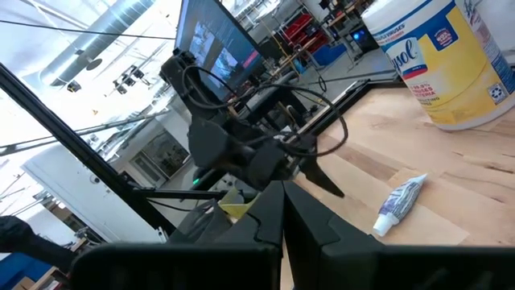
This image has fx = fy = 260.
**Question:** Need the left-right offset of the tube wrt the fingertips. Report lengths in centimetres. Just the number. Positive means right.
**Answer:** +16.0

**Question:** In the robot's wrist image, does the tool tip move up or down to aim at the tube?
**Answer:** down

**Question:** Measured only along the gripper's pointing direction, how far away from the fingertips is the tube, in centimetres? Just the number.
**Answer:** 17.7

